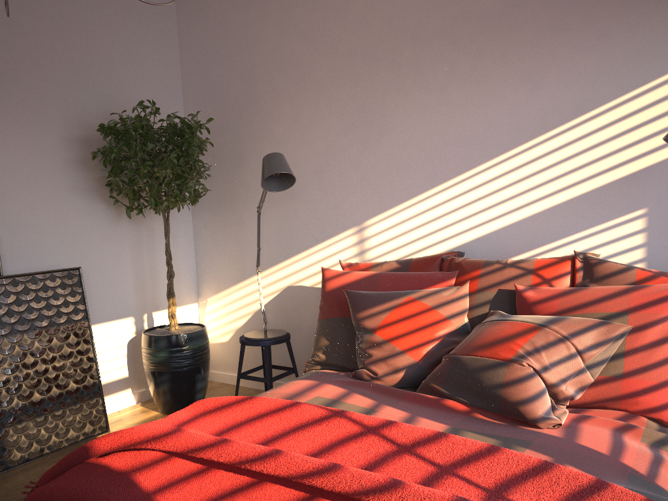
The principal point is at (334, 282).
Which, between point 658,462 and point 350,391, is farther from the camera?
point 350,391

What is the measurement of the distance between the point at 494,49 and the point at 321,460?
243 centimetres

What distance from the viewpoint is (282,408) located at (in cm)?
196

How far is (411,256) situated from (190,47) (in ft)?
7.53

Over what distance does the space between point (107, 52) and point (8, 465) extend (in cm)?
259

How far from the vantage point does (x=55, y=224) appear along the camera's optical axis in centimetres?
353

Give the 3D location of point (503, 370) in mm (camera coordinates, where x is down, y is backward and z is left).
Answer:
(320, -2084, -611)

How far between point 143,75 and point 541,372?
11.0ft

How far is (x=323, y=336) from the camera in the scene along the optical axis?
2.94m

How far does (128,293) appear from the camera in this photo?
3.97m

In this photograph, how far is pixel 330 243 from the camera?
3.75 m

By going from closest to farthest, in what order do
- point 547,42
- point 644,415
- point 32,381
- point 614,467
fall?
1. point 614,467
2. point 644,415
3. point 547,42
4. point 32,381

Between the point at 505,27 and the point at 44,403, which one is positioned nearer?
the point at 505,27

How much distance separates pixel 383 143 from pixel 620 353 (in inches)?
73.0

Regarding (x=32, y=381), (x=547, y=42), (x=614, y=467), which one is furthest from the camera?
(x=32, y=381)

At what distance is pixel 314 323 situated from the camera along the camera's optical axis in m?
3.90

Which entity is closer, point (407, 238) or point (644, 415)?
point (644, 415)

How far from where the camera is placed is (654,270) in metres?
2.57

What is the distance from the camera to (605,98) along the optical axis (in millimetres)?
2757

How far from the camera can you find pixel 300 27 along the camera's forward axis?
3.66 m

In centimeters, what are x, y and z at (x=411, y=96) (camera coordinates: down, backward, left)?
(-106, -330, -45)

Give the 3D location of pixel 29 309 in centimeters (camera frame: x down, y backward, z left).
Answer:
(15, -322, 170)

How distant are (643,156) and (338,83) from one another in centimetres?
178
